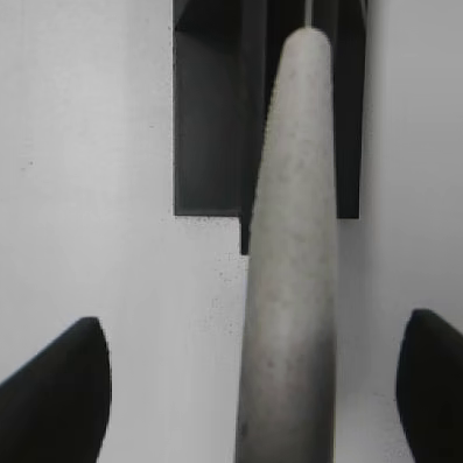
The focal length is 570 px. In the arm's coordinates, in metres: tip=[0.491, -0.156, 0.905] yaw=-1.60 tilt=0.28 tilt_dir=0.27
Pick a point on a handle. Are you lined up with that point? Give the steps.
Handle: at (290, 272)
Going straight down, the gripper lands at: (258, 359)
Gap right in the picture ≈ 0.006 m
Gap up in the picture ≈ 0.023 m
Picture right, in the arm's axes = (cos(yaw), sin(yaw)) = (cos(-1.60), sin(-1.60)) = (-0.029, -1.000)
Picture up, in the arm's axes = (-sin(yaw), cos(yaw)) = (1.000, -0.029)
Move = gap right × picture right + gap up × picture up = 0.006 × (-0.029, -1.000) + 0.023 × (1.000, -0.029) = (0.023, -0.007) m
New position = tip + move = (0.491, -0.156) + (0.023, -0.007) = (0.514, -0.163) m
Distance to move = √(0.023² + (-0.007)²) = 0.024 m
Lined up (within 0.02 m)? 0.024 ≥ 0.02, so no
